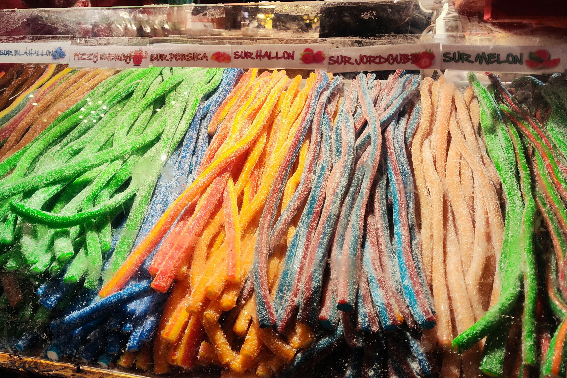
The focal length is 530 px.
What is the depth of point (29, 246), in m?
0.595
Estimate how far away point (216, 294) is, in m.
0.523
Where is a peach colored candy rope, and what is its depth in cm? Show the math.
Position in the image: (193, 194)
Edge pixels: (103, 295), (286, 77)
Apparent size = sqrt((286 - 103)^2 + (295 - 77)^2) = 285 px
Real size ≈ 33.9 cm
Distance from the camera = focal length * real size / apparent size = 530 * 33.9 / 285 = 63.0 cm
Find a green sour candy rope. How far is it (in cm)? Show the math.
Position in the image: (511, 222)
Edge pixels: (476, 77), (488, 333)
Apparent size = sqrt((488 - 476)^2 + (333 - 77)^2) = 256 px
Real size ≈ 26.6 cm
Distance from the camera = focal length * real size / apparent size = 530 * 26.6 / 256 = 55.1 cm
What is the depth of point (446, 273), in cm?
53.2
